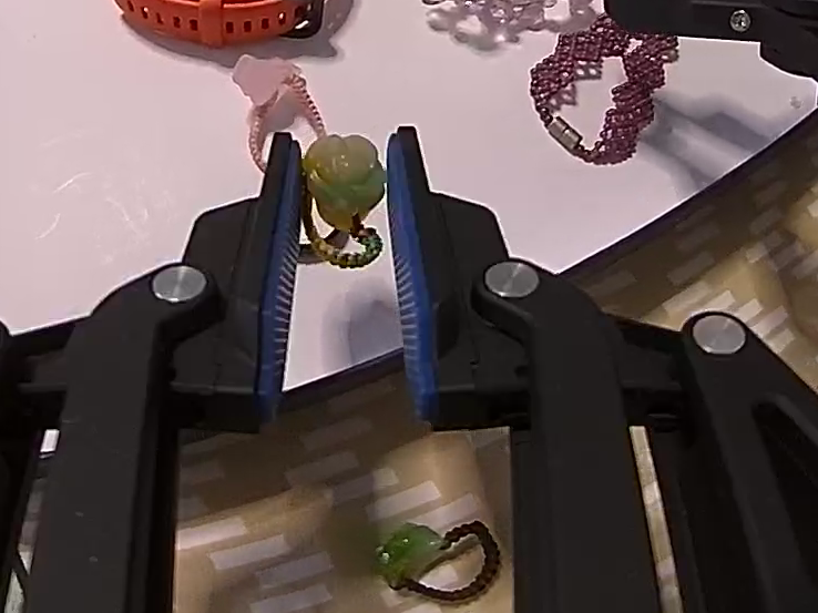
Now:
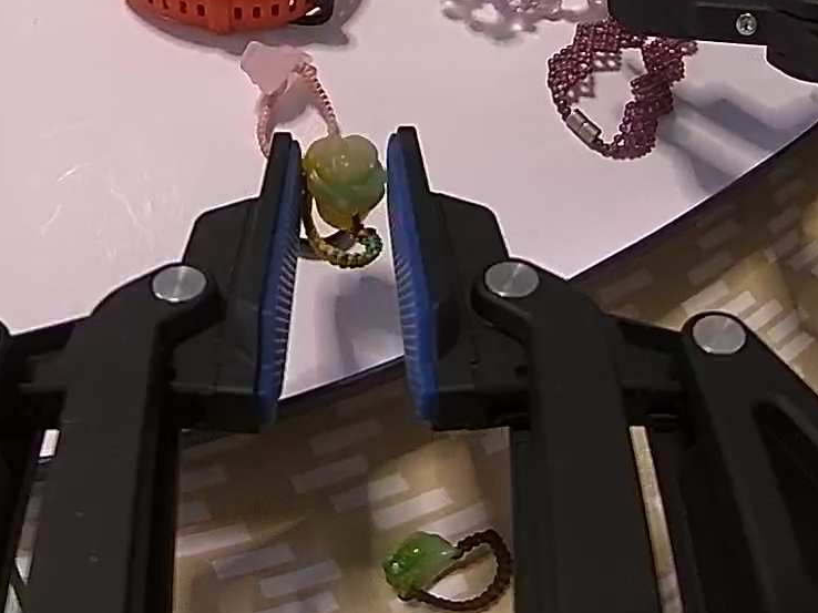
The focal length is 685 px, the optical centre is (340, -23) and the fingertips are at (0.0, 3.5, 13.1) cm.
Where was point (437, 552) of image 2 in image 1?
[425, 542]
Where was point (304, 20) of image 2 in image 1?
[293, 33]
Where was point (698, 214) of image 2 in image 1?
[677, 216]
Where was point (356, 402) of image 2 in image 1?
[348, 399]
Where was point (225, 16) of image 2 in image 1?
[217, 30]
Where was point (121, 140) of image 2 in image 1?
[118, 150]
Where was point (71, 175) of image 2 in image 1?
[70, 184]
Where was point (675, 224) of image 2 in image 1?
[653, 226]
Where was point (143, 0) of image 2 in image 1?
[138, 15]
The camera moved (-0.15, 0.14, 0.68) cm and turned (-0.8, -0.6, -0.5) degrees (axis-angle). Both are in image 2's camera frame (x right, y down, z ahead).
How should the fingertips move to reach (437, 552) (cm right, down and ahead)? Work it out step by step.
Match in image 1: (425, 542)
Lens distortion: too large to triangulate
Estimated depth ~ 9.4 cm
Right of the camera ~ 1.8 cm
Down from the camera ~ 11.0 cm
From the fingertips = (right, down, depth) - fingertips = (1.8, 11.0, 9.4) - (0.0, 3.5, 13.1) = (1.8, 7.5, -3.7) cm
If I closed now, would that point be between the fingertips? no
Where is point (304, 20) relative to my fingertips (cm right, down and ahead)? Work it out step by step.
Match in image 1: (293, 33)
Lens distortion: small
With the camera's turn undone = (293, 33) rotated by (0.8, 0.6, 0.5) degrees = (300, 23)
Disparity in x = 300 - 304 = -4 px, too small to triangulate
Estimated depth ~ 19.8 cm
Right of the camera = (x - centre x) * depth / focal length = (304 - 340) * 19.8 / 685 = -1.0 cm
Down from the camera = (y - centre y) * depth / focal length = (20 - (-23)) * 19.8 / 685 = 1.2 cm
From the fingertips = (right, down, depth) - fingertips = (-1.0, 1.2, 19.8) - (0.0, 3.5, 13.1) = (-1.0, -2.3, 6.7) cm
If I closed now, would that point be between the fingertips? no
